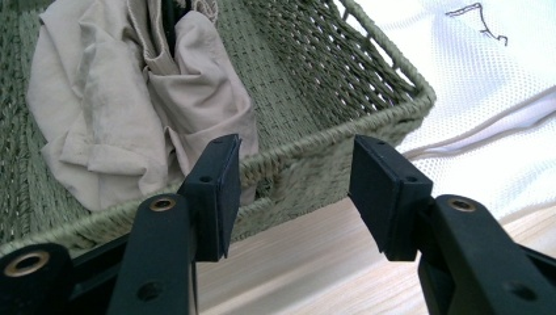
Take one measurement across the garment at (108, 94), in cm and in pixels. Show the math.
Physical size ≈ 16.5 cm
Endpoints: (36, 122), (225, 50)
Size in pixels = √((225 - 36)² + (122 - 50)²) = 202 px
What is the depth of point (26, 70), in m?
0.287
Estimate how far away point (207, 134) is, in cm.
18.6
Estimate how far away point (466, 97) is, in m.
0.279
